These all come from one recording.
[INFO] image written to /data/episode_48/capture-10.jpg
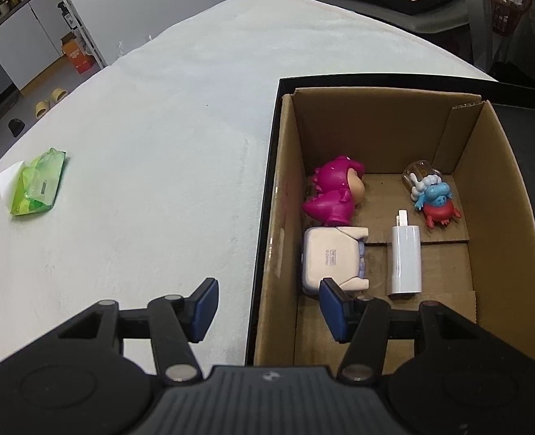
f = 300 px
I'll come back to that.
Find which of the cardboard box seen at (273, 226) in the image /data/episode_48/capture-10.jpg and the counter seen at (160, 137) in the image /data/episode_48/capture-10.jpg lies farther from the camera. the counter
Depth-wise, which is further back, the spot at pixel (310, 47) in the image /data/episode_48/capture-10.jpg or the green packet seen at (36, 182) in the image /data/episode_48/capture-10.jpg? the spot at pixel (310, 47) in the image /data/episode_48/capture-10.jpg
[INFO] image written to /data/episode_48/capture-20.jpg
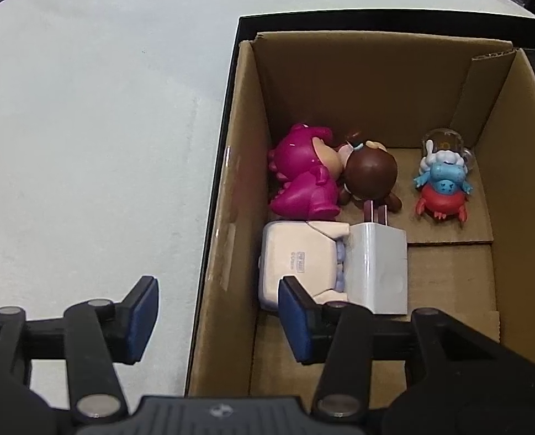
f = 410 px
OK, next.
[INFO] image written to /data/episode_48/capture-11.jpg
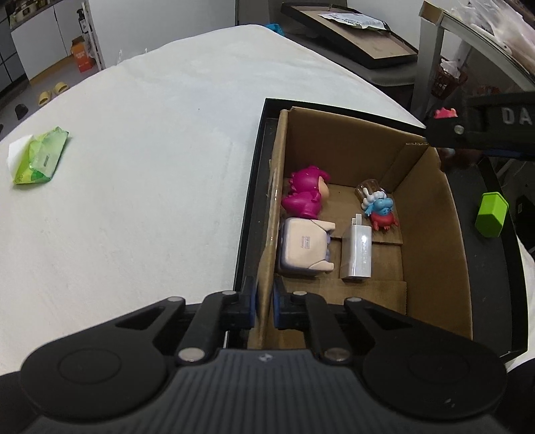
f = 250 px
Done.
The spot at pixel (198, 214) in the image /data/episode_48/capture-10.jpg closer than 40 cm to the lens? yes
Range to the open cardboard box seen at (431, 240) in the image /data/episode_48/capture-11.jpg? 18.0 cm
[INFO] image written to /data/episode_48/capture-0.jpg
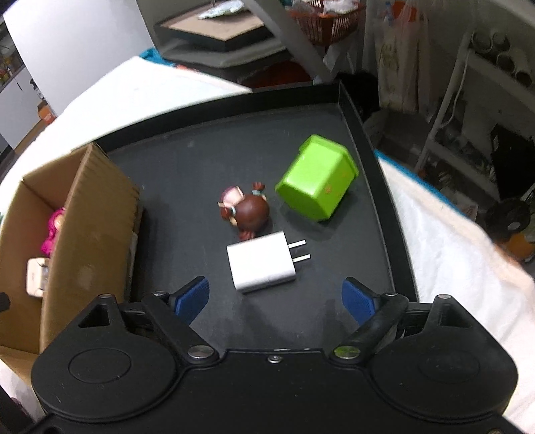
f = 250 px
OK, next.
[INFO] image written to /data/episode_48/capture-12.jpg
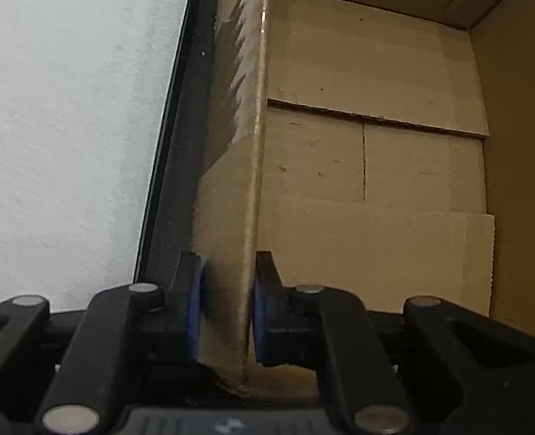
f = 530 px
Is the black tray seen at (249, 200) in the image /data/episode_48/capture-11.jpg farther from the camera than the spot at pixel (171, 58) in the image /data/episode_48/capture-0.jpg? no
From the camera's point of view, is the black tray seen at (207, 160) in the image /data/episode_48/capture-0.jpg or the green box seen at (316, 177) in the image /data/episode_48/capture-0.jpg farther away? the black tray
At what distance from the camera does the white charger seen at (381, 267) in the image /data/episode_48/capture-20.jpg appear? 18.8 cm
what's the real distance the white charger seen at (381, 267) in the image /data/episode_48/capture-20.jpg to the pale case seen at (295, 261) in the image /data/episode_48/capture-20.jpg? 4.2 cm
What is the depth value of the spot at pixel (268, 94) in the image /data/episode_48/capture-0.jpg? 25.2 cm
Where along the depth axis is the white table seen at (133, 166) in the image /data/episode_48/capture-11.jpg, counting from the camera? 26.8 cm
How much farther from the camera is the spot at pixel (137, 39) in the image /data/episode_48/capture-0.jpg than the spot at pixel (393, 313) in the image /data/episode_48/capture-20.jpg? 85.1 cm
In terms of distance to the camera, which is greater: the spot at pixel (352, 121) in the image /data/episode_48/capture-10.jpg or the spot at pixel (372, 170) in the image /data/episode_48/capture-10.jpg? the spot at pixel (372, 170) in the image /data/episode_48/capture-10.jpg
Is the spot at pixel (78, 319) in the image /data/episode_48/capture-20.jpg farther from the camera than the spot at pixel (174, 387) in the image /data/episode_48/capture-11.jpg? yes
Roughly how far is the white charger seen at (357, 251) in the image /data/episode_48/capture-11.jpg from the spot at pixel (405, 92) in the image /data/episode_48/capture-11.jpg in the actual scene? 60.6 cm
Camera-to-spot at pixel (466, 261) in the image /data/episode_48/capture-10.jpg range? 19.2 cm
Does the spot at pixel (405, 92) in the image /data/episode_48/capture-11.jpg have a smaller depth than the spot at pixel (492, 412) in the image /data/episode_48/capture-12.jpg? no
